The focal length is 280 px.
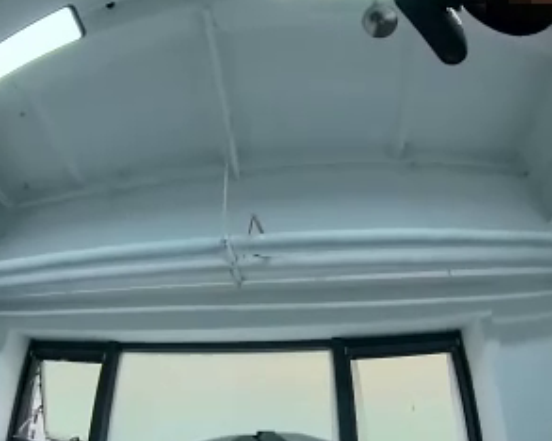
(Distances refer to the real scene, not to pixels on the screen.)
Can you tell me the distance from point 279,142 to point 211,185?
0.663 meters

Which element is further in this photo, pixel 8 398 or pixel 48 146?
pixel 48 146

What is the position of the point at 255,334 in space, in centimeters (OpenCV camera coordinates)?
(-12.7, 71.6, 169.5)

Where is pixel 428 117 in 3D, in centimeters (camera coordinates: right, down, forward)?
(125.9, -89.9, 230.2)

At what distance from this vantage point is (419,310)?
165.3 centimetres

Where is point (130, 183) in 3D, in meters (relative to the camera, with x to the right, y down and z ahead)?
(-1.289, -0.377, 2.442)

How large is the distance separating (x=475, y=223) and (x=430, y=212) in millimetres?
375

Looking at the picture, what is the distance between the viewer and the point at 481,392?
138.3 cm

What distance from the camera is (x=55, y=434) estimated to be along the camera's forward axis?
150.4 centimetres

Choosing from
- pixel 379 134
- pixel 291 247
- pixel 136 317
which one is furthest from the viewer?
pixel 379 134

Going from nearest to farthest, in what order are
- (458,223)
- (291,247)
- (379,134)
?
1. (291,247)
2. (458,223)
3. (379,134)

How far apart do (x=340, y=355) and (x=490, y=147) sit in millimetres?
2377

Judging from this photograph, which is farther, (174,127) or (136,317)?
(174,127)

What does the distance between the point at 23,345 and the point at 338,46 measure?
3.391m

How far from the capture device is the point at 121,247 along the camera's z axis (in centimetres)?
140.3

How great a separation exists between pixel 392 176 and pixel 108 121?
7.705ft

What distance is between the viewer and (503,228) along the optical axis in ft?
6.449

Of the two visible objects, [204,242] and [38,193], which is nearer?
[204,242]

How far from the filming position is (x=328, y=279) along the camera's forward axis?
163.3 cm

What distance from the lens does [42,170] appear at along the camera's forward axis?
233.1 cm

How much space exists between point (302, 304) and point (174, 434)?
122.2 cm

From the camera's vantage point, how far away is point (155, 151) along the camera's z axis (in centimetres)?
238.5

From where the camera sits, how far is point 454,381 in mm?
1566
